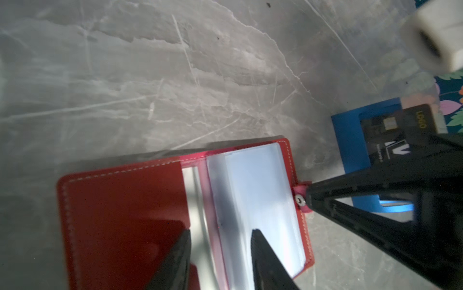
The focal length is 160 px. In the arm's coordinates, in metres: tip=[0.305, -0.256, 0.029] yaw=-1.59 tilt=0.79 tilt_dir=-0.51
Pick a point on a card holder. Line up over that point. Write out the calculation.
Card holder: pixel (120, 213)
Where the gripper would land: (222, 239)
Gap right in the picture ~ -0.052 m
Gap up in the picture ~ 0.016 m
Picture right, in the arm's axes = (cos(yaw), sin(yaw)) = (cos(-1.59), sin(-1.59)) = (-0.019, -1.000)
Picture up, in the arm's axes = (-sin(yaw), cos(yaw)) = (1.000, -0.019)
Move = gap right * picture right + gap up * picture up = -0.052 * (-0.019, -1.000) + 0.016 * (1.000, -0.019) = (0.017, 0.052) m
New position = tip + move = (0.305, -0.256) + (0.017, 0.052) = (0.322, -0.204) m
Distance to move = sqrt(0.017**2 + 0.052**2) = 0.055 m
Lined up already (within 0.02 m)? 0.055 >= 0.02, so no
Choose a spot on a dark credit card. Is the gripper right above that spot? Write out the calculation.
Dark credit card: pixel (406, 135)
Where the gripper would land: (222, 239)
Gap right in the picture ~ 0.186 m
Gap up in the picture ~ 0.072 m
Picture right, in the arm's axes = (cos(yaw), sin(yaw)) = (cos(-1.59), sin(-1.59)) = (-0.019, -1.000)
Picture up, in the arm's axes = (-sin(yaw), cos(yaw)) = (1.000, -0.019)
Move = gap right * picture right + gap up * picture up = 0.186 * (-0.019, -1.000) + 0.072 * (1.000, -0.019) = (0.068, -0.187) m
New position = tip + move = (0.305, -0.256) + (0.068, -0.187) = (0.373, -0.443) m
Distance to move = sqrt(0.068**2 + (-0.187)**2) = 0.199 m
Lined up (within 0.02 m)? 0.199 >= 0.02, so no
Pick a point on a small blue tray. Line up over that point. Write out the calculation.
Small blue tray: pixel (348, 140)
Where the gripper would land: (222, 239)
Gap right in the picture ~ 0.159 m
Gap up in the picture ~ 0.072 m
Picture right, in the arm's axes = (cos(yaw), sin(yaw)) = (cos(-1.59), sin(-1.59)) = (-0.019, -1.000)
Picture up, in the arm's axes = (-sin(yaw), cos(yaw)) = (1.000, -0.019)
Move = gap right * picture right + gap up * picture up = 0.159 * (-0.019, -1.000) + 0.072 * (1.000, -0.019) = (0.069, -0.160) m
New position = tip + move = (0.305, -0.256) + (0.069, -0.160) = (0.374, -0.416) m
Distance to move = sqrt(0.069**2 + (-0.160)**2) = 0.174 m
Lined up already (within 0.02 m)? 0.174 >= 0.02, so no
